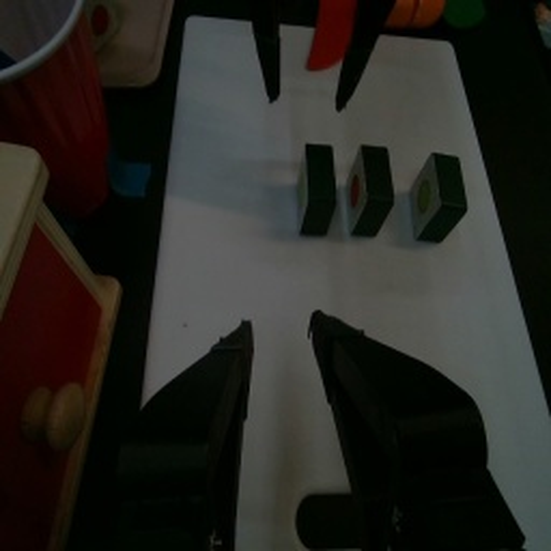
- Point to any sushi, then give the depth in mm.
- column 369, row 190, 228 millimetres
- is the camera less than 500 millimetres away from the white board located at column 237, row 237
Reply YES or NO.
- YES
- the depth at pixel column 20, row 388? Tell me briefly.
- Somewhere near 147 millimetres.
